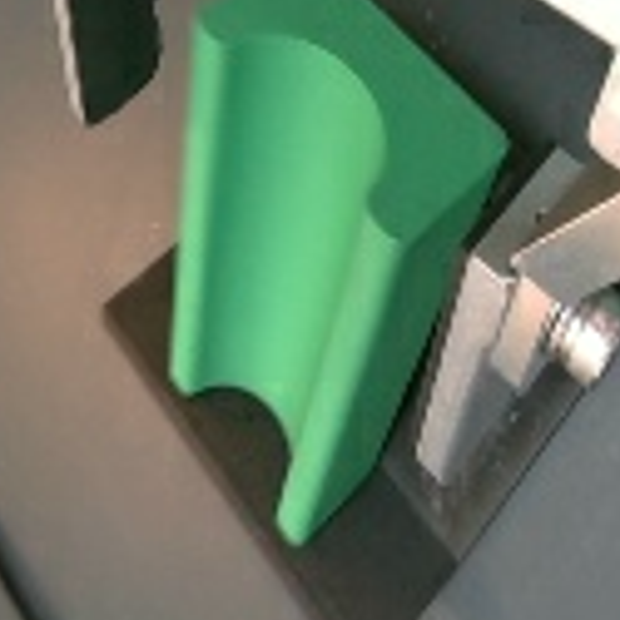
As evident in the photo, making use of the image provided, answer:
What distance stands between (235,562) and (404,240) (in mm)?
156

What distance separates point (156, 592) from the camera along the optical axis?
0.944 ft

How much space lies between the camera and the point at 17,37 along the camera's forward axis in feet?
1.02

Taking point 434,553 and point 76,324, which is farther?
point 76,324

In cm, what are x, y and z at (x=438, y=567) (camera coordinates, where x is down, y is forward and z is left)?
(5.6, 22.6, -3.7)

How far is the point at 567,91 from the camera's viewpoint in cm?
21.9

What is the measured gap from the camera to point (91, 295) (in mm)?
298

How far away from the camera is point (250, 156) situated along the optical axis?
18.0 cm

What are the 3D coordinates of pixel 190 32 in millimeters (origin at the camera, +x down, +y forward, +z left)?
(-73, 273, 42)

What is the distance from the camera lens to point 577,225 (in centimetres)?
10.3

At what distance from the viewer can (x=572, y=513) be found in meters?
0.22

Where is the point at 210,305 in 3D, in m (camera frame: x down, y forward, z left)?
(-0.001, 0.212, 0.028)

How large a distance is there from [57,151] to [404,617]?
0.19 metres

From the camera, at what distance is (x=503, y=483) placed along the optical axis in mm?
221

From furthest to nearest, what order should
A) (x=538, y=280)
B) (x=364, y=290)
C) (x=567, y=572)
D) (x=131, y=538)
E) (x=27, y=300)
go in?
(x=27, y=300) > (x=131, y=538) > (x=567, y=572) > (x=364, y=290) > (x=538, y=280)

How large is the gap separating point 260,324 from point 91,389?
0.362 feet

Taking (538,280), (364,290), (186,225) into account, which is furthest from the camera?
(186,225)

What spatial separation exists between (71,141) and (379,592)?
177 millimetres

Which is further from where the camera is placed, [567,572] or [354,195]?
[567,572]

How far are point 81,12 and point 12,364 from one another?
0.659ft

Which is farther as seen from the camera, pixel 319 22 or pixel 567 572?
pixel 567 572

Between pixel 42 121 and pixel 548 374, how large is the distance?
0.680 feet

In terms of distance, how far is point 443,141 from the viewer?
15.6 cm
